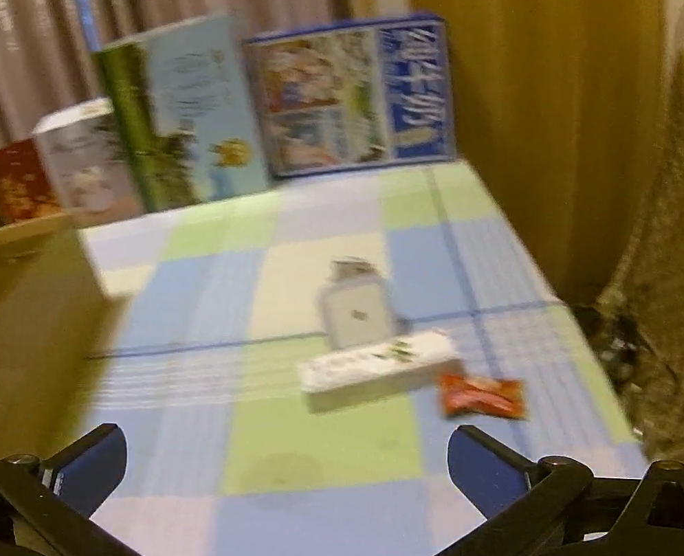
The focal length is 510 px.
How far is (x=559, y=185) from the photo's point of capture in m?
0.930

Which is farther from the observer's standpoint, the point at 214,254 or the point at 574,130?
the point at 574,130

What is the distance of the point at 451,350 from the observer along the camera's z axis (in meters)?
0.412

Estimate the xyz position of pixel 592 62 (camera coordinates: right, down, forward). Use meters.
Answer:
(0.464, -0.392, 0.801)

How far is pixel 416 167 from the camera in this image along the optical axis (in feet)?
2.536

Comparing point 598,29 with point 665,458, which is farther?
point 598,29

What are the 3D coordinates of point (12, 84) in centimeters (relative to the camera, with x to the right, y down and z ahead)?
(-111.3, -69.2, 142.1)

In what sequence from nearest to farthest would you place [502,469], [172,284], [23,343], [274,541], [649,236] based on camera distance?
[502,469] < [274,541] < [23,343] < [172,284] < [649,236]

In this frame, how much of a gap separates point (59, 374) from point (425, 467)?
34.6cm

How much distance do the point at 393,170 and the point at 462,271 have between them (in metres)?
0.283

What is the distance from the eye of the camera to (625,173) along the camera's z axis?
0.929m

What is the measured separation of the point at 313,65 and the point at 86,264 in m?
0.417

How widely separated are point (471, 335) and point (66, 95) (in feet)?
5.307

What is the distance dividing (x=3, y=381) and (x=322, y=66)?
1.902ft

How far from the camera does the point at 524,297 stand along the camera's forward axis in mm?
495

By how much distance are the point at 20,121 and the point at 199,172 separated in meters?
1.248

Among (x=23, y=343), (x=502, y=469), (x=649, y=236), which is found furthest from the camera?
(x=649, y=236)

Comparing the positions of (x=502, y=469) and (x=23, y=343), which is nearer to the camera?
(x=502, y=469)

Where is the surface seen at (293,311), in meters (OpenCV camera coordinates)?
(-0.050, 0.034, 0.524)

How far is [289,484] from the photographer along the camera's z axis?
13.86 inches

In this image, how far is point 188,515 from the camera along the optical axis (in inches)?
13.13

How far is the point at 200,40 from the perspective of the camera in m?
0.625

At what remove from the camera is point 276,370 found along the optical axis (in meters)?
0.456
